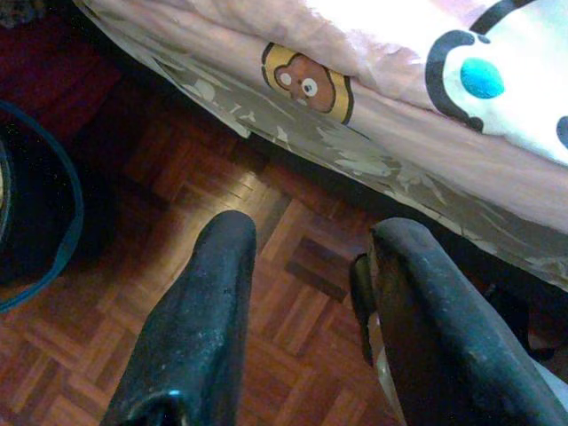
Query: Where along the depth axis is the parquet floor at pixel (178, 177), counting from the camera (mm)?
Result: The parquet floor at pixel (178, 177) sits about 728 mm away.
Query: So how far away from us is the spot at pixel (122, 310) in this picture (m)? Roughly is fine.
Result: Estimated at 0.71 m.
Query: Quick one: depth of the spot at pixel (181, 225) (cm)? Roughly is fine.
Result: Maybe 72 cm.
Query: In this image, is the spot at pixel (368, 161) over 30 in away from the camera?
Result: No.
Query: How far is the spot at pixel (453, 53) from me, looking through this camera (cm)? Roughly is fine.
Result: Roughly 21 cm.
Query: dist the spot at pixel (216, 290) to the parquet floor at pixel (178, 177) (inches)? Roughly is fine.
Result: roughly 28 in
